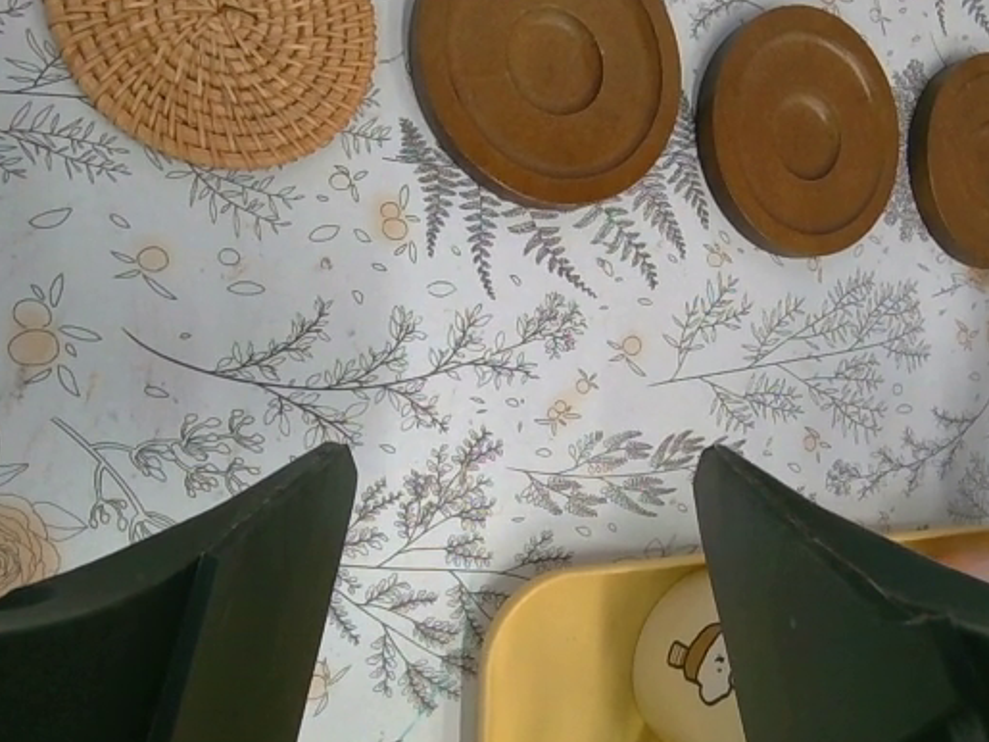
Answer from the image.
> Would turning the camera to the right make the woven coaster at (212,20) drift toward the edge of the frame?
Yes.
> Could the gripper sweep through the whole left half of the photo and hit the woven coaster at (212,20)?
Yes.
